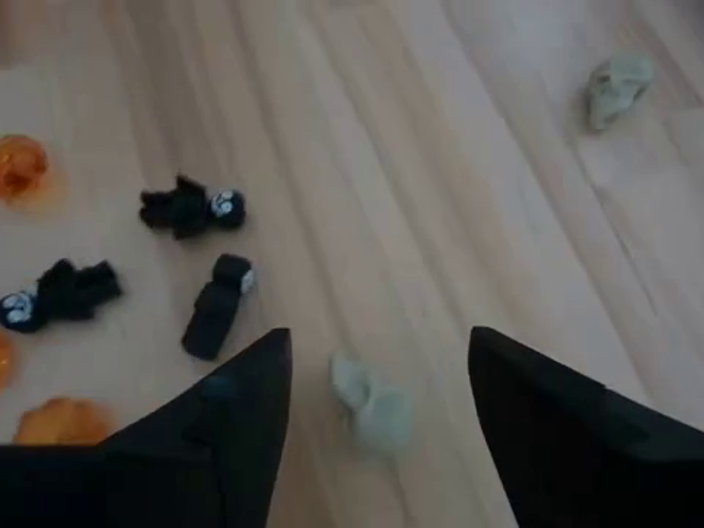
<question>does the gripper need to shift left to line up with the Halloween decoration at (232,273)</question>
<answer>Yes</answer>
<question>Would the gripper still be short of the Halloween decoration at (232,273) after advancing 80 millimetres in the direction it points?</question>
<answer>No</answer>
